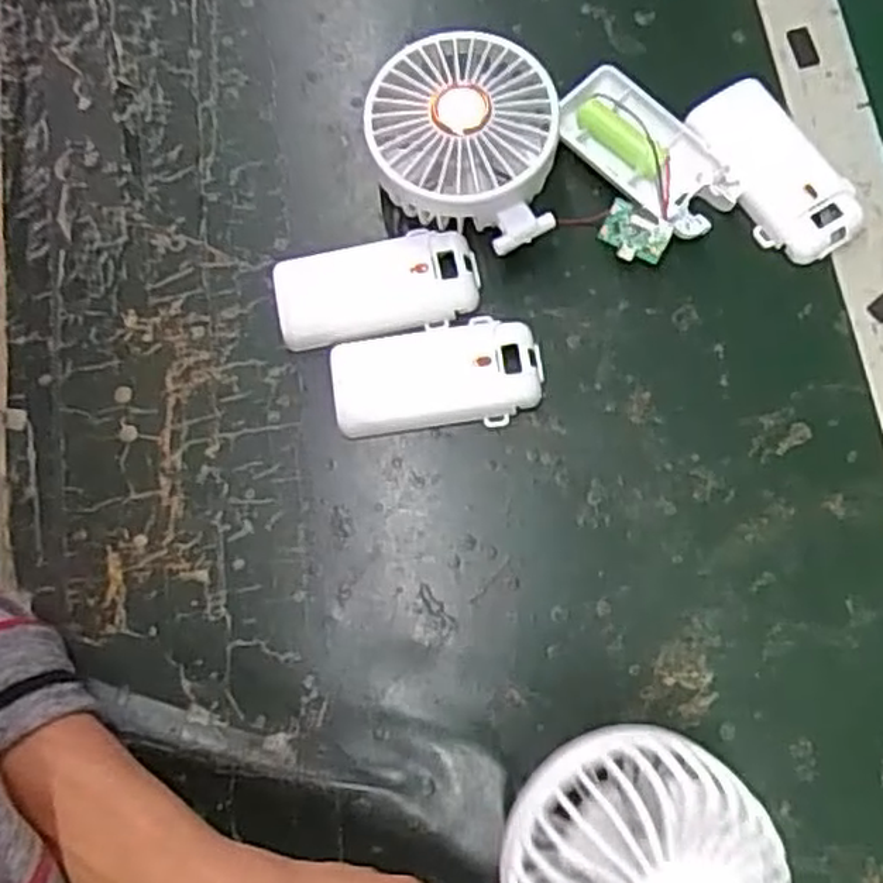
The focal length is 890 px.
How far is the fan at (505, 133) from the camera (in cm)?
41.3
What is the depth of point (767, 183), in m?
0.419
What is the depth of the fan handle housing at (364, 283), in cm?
42.1
